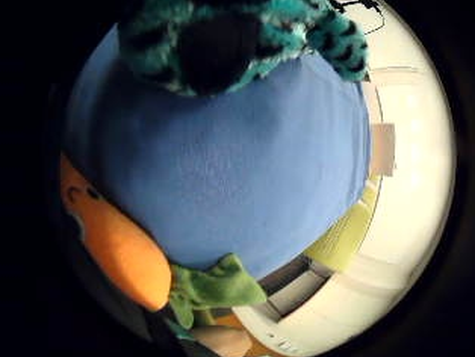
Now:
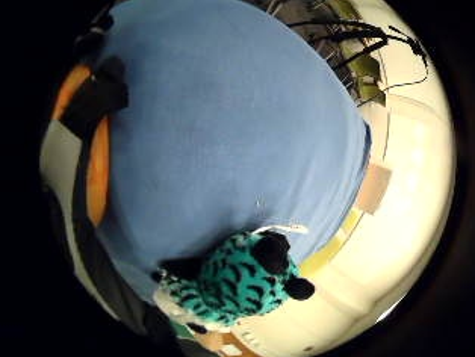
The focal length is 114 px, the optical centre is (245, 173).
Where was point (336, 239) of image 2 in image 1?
[362, 211]
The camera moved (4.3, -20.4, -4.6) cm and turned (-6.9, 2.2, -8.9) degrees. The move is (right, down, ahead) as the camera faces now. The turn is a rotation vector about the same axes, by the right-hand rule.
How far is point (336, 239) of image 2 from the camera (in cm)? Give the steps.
In image 1: (362, 211)
Lens distortion: too large to triangulate
Depth ~ 66.6 cm
